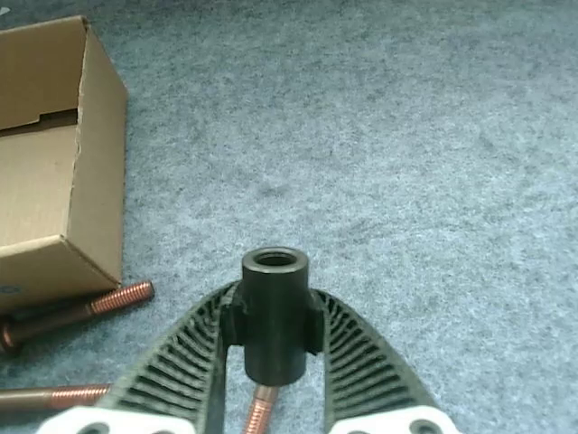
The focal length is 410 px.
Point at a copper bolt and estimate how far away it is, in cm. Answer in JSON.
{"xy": [265, 395], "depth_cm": 16.8}
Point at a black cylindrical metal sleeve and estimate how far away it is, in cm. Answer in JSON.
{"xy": [267, 347], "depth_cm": 11.4}
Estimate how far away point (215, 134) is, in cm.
25.5
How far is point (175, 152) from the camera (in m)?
0.25
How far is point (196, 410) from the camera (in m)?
0.08
